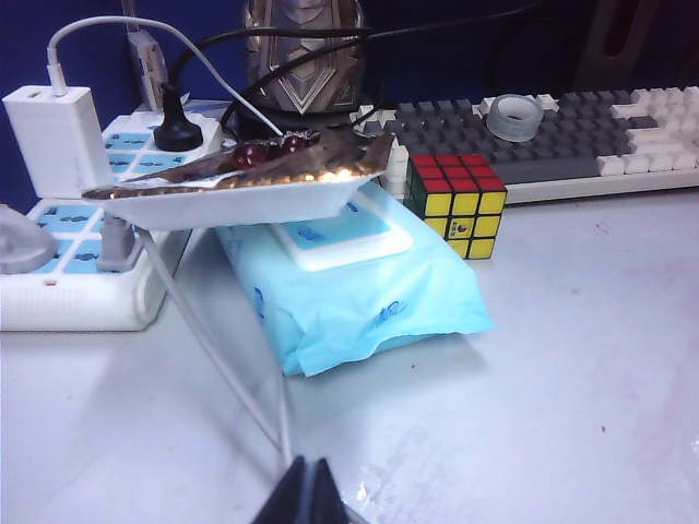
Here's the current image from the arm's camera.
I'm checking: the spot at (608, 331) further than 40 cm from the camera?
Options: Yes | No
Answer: No
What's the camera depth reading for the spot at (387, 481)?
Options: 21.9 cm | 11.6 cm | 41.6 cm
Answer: 21.9 cm
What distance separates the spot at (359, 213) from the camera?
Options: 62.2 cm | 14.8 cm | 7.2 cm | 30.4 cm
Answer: 30.4 cm
